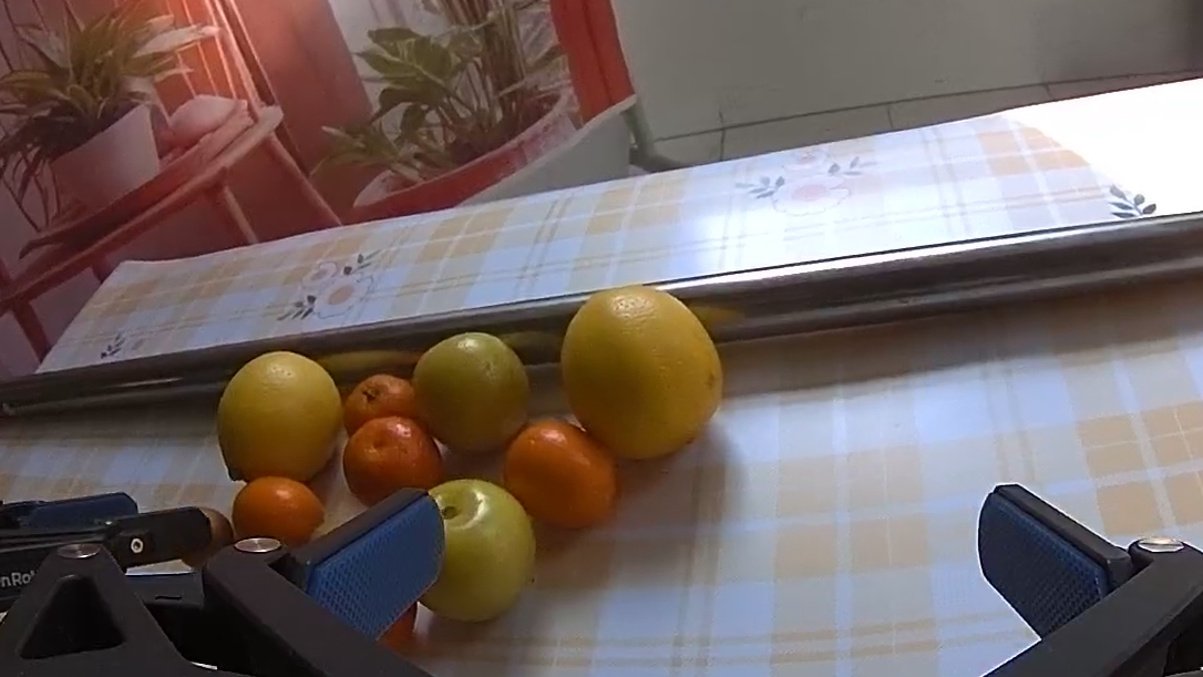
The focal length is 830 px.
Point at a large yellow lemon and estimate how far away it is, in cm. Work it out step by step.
Pixel: (640, 367)
Opposite edges: (573, 318), (705, 422)
Size in pixels = sqrt((705 - 573)**2 + (422 - 318)**2) = 168 px
Real size ~ 5.8 cm
Distance from the camera = focal length * real size / size in pixels = 830 * 5.8 / 168 = 28.7 cm
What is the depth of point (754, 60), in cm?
138.8
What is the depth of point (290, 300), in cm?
45.4
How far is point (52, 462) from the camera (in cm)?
38.6
